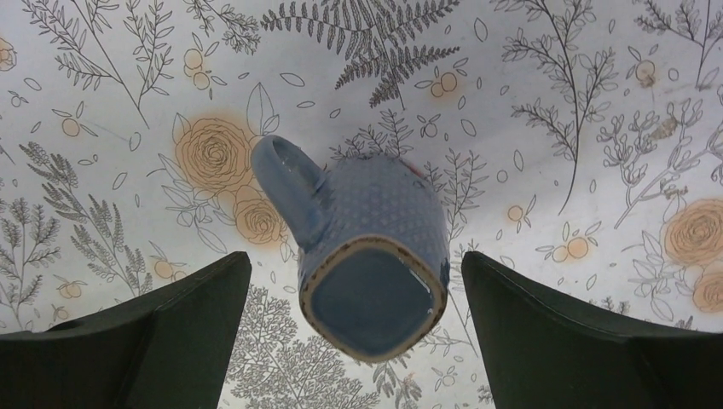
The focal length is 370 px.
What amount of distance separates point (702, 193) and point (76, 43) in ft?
1.079

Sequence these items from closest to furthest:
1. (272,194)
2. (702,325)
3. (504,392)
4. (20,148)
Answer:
1. (504,392)
2. (272,194)
3. (20,148)
4. (702,325)

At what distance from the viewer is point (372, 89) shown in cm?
18.1

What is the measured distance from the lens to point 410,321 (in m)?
0.117

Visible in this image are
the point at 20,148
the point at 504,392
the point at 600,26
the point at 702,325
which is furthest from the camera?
the point at 702,325

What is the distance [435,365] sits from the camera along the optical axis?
0.230 m

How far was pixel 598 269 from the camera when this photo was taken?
207mm

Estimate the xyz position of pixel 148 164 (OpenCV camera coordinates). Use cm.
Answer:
(-11.5, -2.4, 19.6)

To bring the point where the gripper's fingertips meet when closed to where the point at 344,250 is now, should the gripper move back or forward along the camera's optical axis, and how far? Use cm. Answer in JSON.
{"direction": "back", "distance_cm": 3.8}

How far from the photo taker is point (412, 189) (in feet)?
0.475

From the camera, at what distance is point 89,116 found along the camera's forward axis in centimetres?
18.9

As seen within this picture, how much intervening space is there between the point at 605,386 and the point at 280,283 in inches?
6.97

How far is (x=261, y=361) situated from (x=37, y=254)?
0.481 feet

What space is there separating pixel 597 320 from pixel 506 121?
0.128 metres

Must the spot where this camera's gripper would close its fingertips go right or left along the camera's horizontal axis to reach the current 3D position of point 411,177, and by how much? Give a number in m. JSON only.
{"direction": "right", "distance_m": 0.023}

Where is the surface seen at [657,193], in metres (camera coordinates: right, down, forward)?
(0.156, -0.008, 0.192)

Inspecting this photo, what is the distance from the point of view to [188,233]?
8.15 inches

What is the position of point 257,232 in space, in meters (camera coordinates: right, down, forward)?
(-0.060, 0.013, 0.206)

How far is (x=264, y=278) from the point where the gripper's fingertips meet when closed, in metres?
0.088

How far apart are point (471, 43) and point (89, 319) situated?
178 millimetres

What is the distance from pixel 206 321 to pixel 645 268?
0.229m

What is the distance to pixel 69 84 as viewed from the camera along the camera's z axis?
18.4 cm

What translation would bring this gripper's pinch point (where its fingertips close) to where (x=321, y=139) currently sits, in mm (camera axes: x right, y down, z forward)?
(-19, -54, 40)

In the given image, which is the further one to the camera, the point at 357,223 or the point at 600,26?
the point at 600,26

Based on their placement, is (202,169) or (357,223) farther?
(202,169)

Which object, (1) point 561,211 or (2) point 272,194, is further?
(1) point 561,211

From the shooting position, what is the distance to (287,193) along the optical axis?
133 mm
